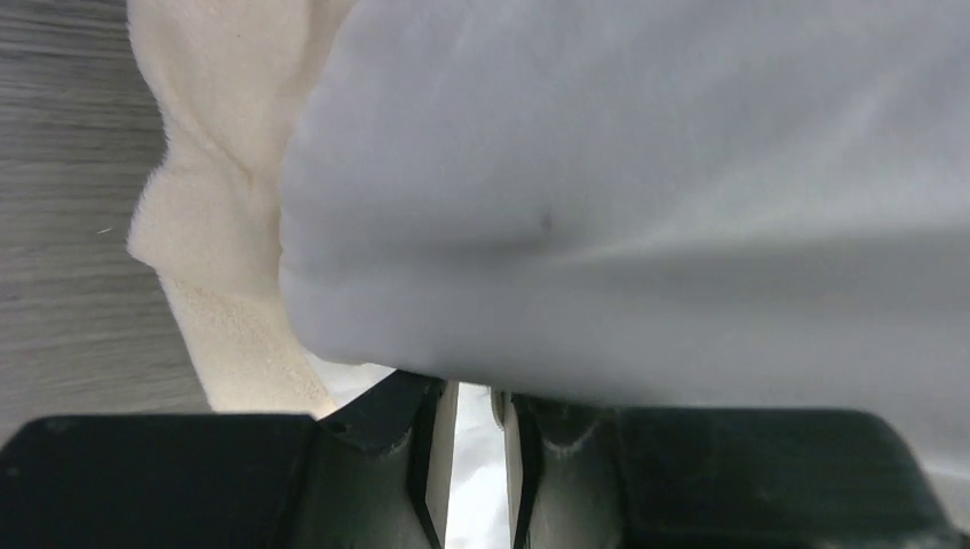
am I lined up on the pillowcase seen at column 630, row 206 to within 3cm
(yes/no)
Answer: No
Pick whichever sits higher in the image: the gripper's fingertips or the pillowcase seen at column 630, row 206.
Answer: The pillowcase seen at column 630, row 206
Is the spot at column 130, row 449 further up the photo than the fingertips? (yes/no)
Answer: No
